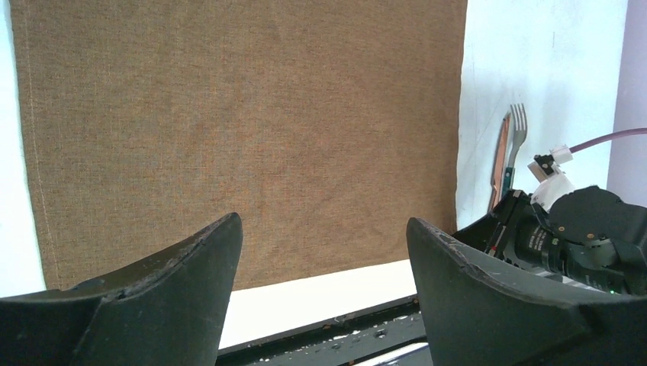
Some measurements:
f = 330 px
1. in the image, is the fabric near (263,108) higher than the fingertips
Yes
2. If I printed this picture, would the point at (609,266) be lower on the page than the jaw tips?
Yes
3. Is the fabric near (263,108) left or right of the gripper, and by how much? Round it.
Left by 6 centimetres
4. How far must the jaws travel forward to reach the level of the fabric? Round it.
Around 19 centimetres
